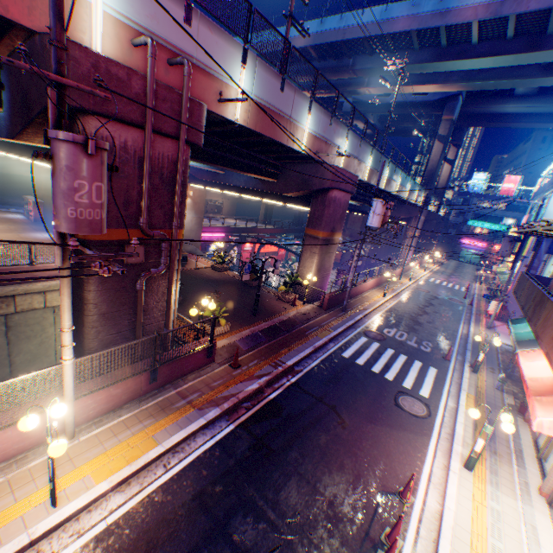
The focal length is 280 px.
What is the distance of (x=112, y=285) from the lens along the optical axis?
335 inches

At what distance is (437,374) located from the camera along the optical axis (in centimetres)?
1396

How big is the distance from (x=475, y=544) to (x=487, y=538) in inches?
18.0

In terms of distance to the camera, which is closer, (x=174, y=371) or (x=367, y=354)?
(x=174, y=371)

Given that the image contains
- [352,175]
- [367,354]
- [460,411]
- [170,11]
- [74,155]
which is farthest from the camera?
[352,175]

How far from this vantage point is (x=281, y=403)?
393 inches

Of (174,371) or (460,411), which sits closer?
(174,371)

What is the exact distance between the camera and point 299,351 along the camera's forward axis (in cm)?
1327

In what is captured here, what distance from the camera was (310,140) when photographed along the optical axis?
15.4 metres

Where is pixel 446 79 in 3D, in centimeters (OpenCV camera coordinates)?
(2034, -2365, 3312)

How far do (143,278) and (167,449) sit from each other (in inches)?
196

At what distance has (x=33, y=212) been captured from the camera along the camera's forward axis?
1060 inches

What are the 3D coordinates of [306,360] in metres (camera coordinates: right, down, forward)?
(1.40, 3.94, 12.95)

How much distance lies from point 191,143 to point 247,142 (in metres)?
7.32

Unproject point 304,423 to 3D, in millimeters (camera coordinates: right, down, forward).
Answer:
(943, 4945, 9281)

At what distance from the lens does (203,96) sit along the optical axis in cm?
966

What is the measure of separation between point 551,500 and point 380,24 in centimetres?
3855

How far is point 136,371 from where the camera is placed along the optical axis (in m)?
8.20

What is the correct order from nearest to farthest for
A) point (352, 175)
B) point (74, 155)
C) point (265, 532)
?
1. point (74, 155)
2. point (265, 532)
3. point (352, 175)

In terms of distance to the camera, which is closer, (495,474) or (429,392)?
(495,474)

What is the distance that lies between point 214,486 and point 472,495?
704 centimetres

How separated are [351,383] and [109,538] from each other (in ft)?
30.2

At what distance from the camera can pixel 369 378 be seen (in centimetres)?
1250
